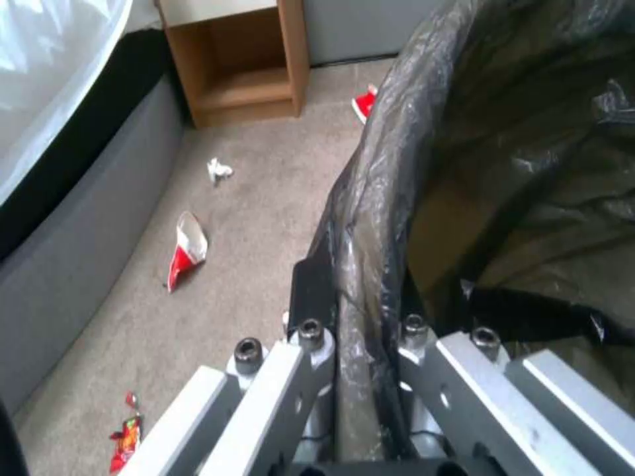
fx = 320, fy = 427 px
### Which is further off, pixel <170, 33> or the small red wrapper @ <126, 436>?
pixel <170, 33>

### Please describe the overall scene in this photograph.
The view looks down on a carpeted floor on which several pieces of litter are scattered, some of them red. A metal gripper at the bottom holds the edge of a dark plastic liner that fills the right side. A small wooden cabinet with an open compartment stands in the background, and pale translucent plastic is visible at the upper left.

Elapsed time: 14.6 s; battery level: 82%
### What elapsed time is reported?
The reported elapsed time is 14.6 s.

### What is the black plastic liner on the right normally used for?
It is normally used to line a bin and hold rubbish for disposal.

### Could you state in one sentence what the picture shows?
The picture shows a gripper grasping the edge of a dark plastic liner above a carpeted floor strewn with small pieces of litter.

